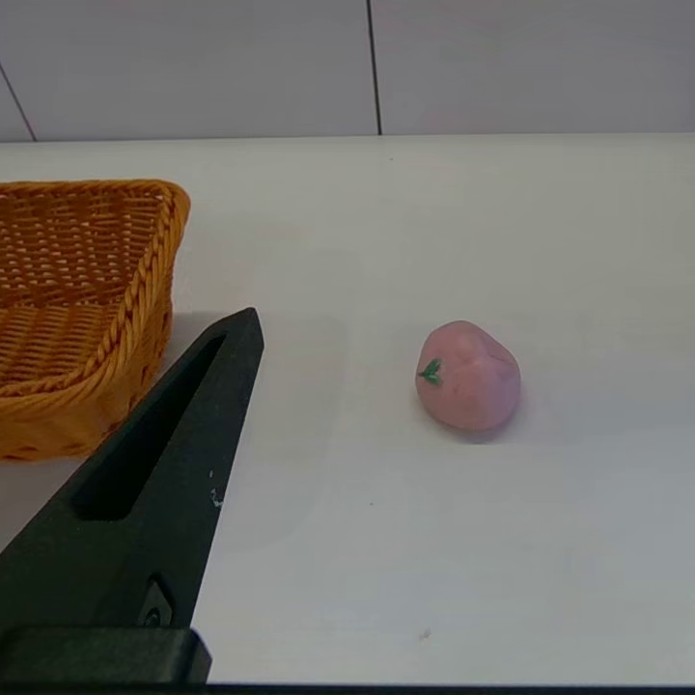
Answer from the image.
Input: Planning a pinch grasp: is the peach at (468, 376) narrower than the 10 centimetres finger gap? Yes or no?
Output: Yes.
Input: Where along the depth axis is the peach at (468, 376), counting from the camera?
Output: 30.8 centimetres.
